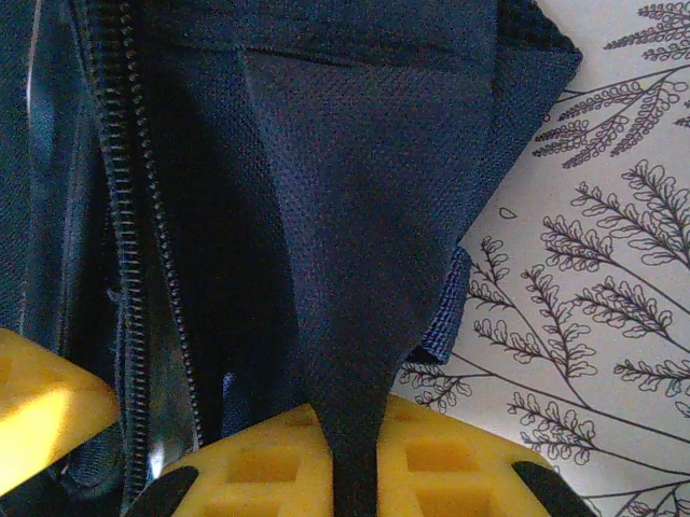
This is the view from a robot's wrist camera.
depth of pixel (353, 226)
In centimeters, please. Pixel (353, 226) sits about 7.4 centimeters away.
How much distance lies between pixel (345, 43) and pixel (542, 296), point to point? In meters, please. My estimate is 0.070 meters.
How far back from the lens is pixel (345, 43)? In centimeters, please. 8.0 centimeters from the camera.
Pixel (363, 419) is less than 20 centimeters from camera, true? Yes.
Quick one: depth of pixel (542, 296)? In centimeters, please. Pixel (542, 296) sits about 9.7 centimeters away.
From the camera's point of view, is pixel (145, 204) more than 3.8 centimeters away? Yes.
